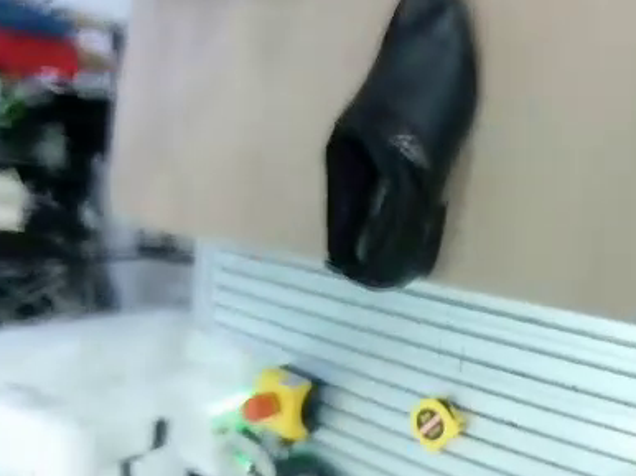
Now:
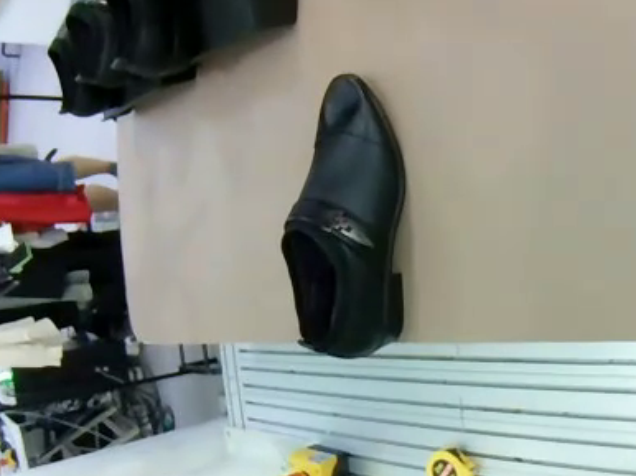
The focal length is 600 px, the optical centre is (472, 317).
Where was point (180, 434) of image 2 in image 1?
[132, 321]
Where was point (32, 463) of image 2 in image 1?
out of view
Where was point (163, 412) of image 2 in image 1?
[111, 291]
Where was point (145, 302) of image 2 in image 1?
[130, 180]
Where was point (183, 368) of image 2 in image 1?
[141, 251]
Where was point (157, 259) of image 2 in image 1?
[153, 136]
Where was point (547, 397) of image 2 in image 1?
[560, 366]
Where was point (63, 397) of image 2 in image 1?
[12, 262]
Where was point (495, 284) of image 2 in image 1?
[554, 241]
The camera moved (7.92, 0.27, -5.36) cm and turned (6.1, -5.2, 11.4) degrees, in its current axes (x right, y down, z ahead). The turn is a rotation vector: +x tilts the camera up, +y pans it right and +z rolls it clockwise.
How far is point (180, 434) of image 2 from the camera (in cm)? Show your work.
Same point in image 1: (132, 321)
Lens distortion: too large to triangulate
Depth ≈ 201.3 cm
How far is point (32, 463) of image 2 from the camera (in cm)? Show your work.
Same point in image 1: out of view, so can't triangulate
Depth ≈ 266.3 cm
